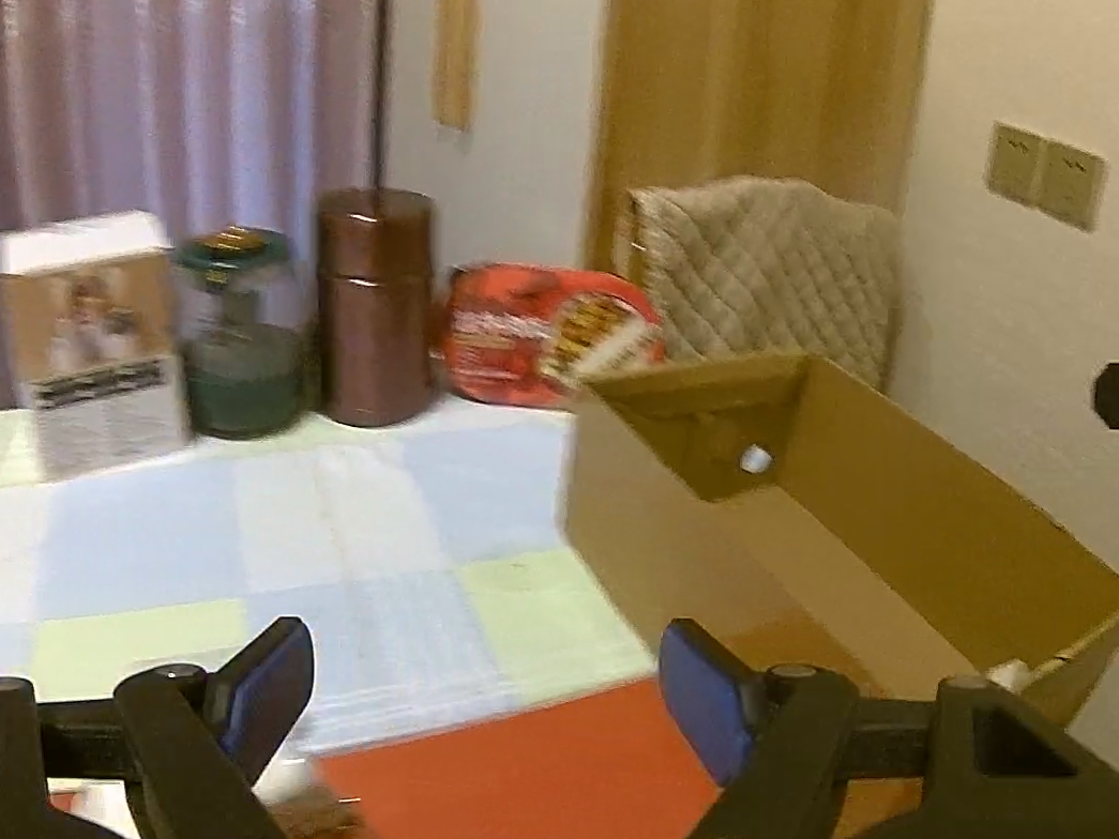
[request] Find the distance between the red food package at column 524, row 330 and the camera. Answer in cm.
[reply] Estimated at 73.4 cm.
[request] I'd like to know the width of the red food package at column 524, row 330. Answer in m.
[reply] Around 0.129 m, I'd say.
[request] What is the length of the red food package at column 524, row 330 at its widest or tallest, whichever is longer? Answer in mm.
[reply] Maybe 202 mm.
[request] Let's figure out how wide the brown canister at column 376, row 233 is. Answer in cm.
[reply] Around 9.6 cm across.
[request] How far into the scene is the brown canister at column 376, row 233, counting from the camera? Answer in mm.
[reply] Its depth is about 635 mm.
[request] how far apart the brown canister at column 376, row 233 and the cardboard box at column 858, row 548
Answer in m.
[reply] Just about 0.461 m.
